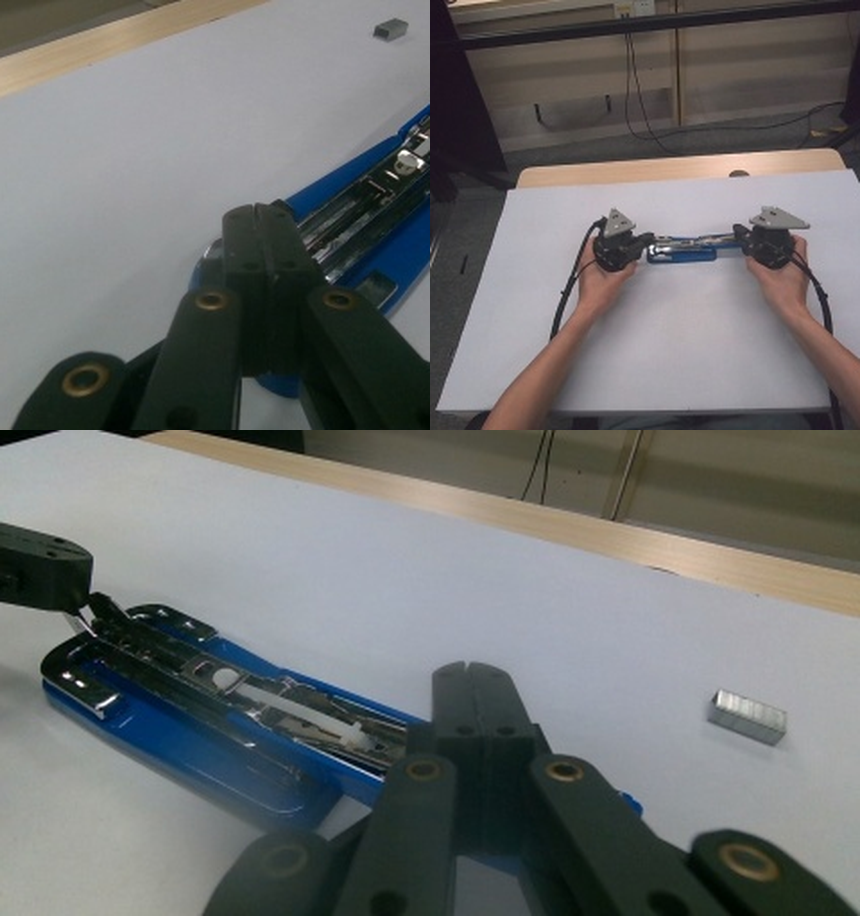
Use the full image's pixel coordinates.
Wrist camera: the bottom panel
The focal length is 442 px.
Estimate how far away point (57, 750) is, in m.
0.157
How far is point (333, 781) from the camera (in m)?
0.129
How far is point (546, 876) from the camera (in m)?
0.063
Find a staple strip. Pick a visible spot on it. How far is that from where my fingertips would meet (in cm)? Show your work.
Where the fingertips would meet: pixel (464, 706), depth ~ 11.2 cm
Staple strip: pixel (747, 714), depth ~ 16.7 cm
Forward = object depth - fingertip depth = 16.7 - 11.2 = 5.5 cm
Right of the fingertips ~ 11.3 cm
Down from the fingertips ~ 0.7 cm
Distance = sqrt(forward**2 + right**2 + down**2) = sqrt(5.5**2 + 11.3**2 + 0.7**2) = 12.6 cm
